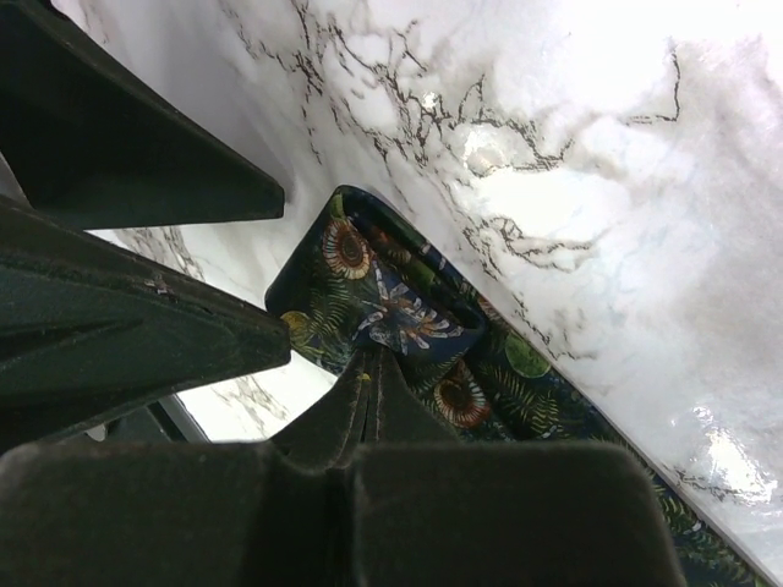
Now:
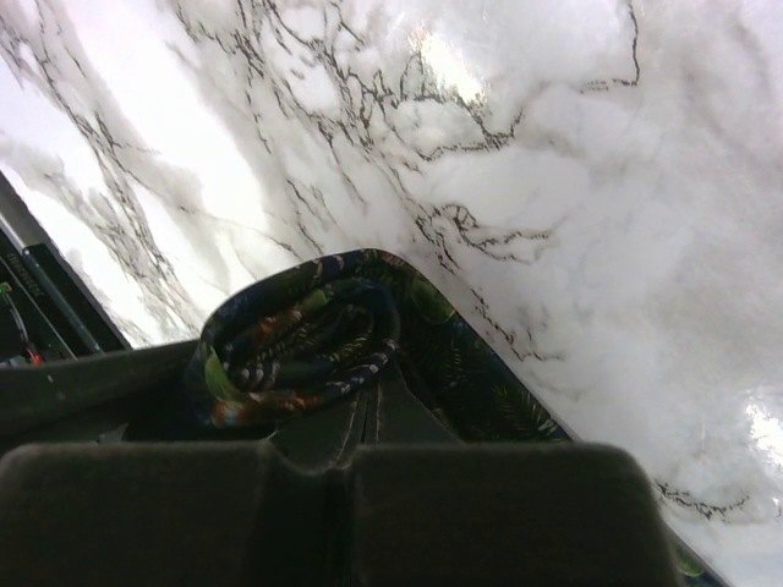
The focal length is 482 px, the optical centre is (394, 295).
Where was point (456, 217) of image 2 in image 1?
[503, 228]
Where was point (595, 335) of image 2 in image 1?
[626, 336]
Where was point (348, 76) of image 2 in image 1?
[408, 99]
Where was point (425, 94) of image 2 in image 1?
[482, 119]
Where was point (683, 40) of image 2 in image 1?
[718, 87]
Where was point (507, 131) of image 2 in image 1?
[557, 154]
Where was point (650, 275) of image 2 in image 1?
[679, 283]
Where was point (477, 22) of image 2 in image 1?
[537, 60]
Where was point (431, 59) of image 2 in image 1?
[490, 88]
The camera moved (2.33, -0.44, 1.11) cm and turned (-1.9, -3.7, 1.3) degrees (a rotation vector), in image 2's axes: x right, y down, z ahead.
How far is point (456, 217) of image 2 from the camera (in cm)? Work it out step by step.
Match in image 1: (503, 228)
Lens distortion: small
With the camera's turn undone = (503, 228) rotated by (1.9, 3.7, -1.3) degrees = (535, 207)
Shift in x = 535 - 456 = 79 px
Pixels from centre = 535 - 394 = 141 px
Depth = (focal length * move right - pixels from centre * move ahead) / shift = (482 * 2.33 - 141 * 1.11) / 79 = (1123.06 - 156.51) / 79 = 966.55 / 79 = 12.2 cm
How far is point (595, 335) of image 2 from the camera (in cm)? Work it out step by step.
Match in image 1: (626, 336)
Lens distortion: small
With the camera's turn undone = (626, 336) rotated by (1.9, 3.7, -1.3) degrees = (666, 315)
Shift in x = 666 - 595 = 71 px
Pixels from centre = 666 - 394 = 272 px
Depth = (focal length * move right - pixels from centre * move ahead) / shift = (482 * 2.33 - 272 * 1.11) / 71 = (1123.06 - 301.92) / 71 = 821.14 / 71 = 11.6 cm
